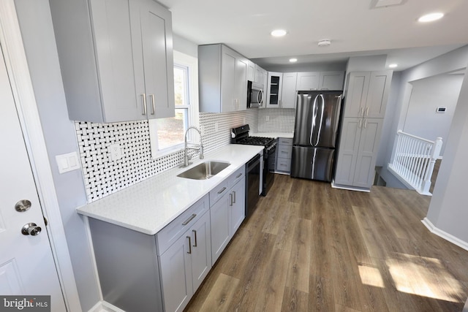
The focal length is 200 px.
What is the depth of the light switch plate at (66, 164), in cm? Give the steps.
Endpoints: (57, 164), (78, 159)
Real span ≈ 14.1 cm
Span in pixels = √((78 − 57)² + (164 − 159)²) = 22 px
Depth = focal length × real span / span in pixels = 200 × 14.1 / 22 = 128.2 cm
